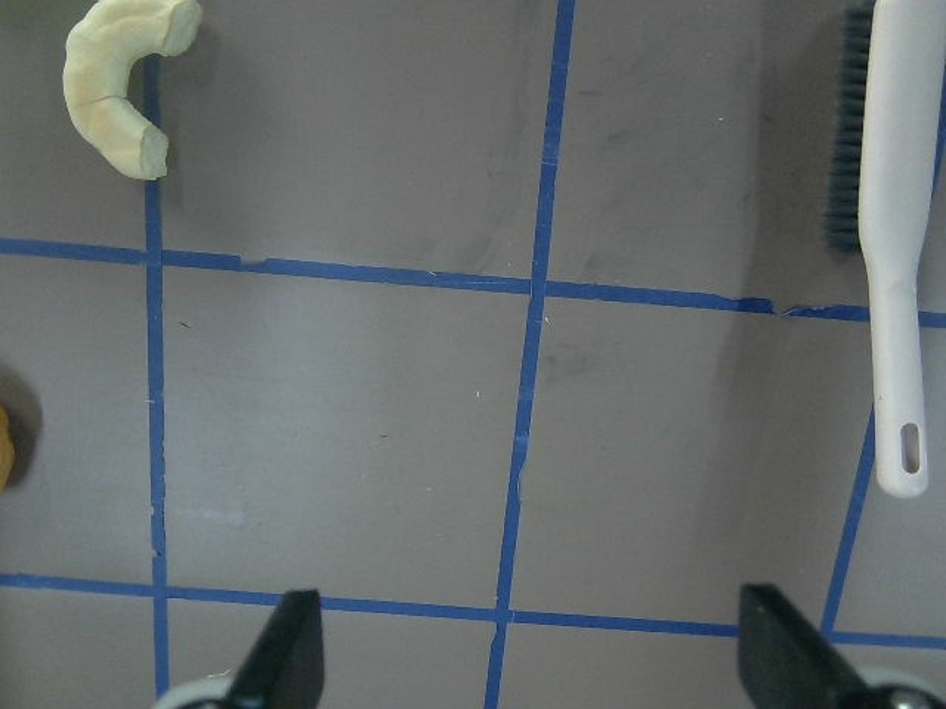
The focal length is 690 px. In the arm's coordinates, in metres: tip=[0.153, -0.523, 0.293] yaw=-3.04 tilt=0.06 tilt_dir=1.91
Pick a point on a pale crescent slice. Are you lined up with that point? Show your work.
Pale crescent slice: pixel (123, 81)
Going straight down, the gripper lands at: (491, 370)
Gap right in the image ≈ -0.209 m
Gap up in the image ≈ 0.178 m
Image right, in the arm's axes = (cos(yaw), sin(yaw)) = (cos(-3.04), sin(-3.04)) = (-0.995, -0.101)
Image up, in the arm's axes = (-sin(yaw), cos(yaw)) = (0.101, -0.995)
Move = gap right × image right + gap up × image up = -0.209 × (-0.995, -0.101) + 0.178 × (0.101, -0.995) = (0.226, -0.156) m
Target = tip + move = (0.153, -0.523) + (0.226, -0.156) = (0.379, -0.679) m
Length of the move = √(0.226² + (-0.156)²) = 0.275 m
Lined up (within 0.02 m)? 0.275 ≥ 0.02, so no
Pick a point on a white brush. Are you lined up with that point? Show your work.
White brush: pixel (895, 222)
Going straight down, the gripper lands at: (491, 370)
Gap right in the image ≈ 0.223 m
Gap up in the image ≈ 0.090 m
Image right, in the arm's axes = (cos(yaw), sin(yaw)) = (cos(-3.04), sin(-3.04)) = (-0.995, -0.101)
Image up, in the arm's axes = (-sin(yaw), cos(yaw)) = (0.101, -0.995)
Move = gap right × image right + gap up × image up = 0.223 × (-0.995, -0.101) + 0.090 × (0.101, -0.995) = (-0.213, -0.112) m
Target = tip + move = (0.153, -0.523) + (-0.213, -0.112) = (-0.060, -0.635) m
Length of the move = √((-0.213)² + (-0.112)²) = 0.241 m
Lined up (within 0.02 m)? 0.241 ≥ 0.02, so no
